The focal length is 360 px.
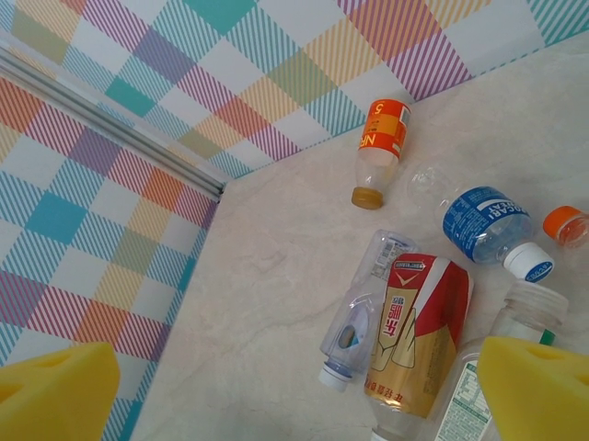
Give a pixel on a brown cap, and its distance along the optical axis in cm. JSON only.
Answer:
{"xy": [367, 198], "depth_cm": 48.0}

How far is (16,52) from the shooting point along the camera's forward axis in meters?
0.711

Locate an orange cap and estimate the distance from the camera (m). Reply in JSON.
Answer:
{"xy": [564, 225], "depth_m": 0.296}

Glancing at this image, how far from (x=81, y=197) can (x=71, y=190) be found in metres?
0.023

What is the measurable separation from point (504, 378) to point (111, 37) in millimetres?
725

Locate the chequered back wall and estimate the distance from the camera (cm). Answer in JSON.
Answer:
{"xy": [276, 83], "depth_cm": 61.0}

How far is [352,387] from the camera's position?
1.322 feet

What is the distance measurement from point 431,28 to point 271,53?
231 mm

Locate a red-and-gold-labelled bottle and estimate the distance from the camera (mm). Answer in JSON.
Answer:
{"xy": [414, 340], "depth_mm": 309}

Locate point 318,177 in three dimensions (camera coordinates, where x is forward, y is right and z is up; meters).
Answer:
(0.645, 0.051, 0.078)

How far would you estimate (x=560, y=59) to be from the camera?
0.403 metres

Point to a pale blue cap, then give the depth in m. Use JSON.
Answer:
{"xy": [334, 378], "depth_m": 0.379}

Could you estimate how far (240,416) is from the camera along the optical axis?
0.512m

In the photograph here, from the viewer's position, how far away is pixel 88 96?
778 mm

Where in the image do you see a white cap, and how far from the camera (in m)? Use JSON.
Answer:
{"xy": [529, 263], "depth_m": 0.290}

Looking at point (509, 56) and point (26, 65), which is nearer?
point (509, 56)

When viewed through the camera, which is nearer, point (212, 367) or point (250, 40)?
point (250, 40)

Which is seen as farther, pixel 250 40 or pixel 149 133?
pixel 149 133

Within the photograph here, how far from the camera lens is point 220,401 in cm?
56.0

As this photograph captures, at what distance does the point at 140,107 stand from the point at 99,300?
428 millimetres

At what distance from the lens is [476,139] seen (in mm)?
436

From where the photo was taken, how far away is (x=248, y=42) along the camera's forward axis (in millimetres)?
550

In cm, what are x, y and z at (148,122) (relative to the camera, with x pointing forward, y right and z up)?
(81.7, -32.1, 22.5)
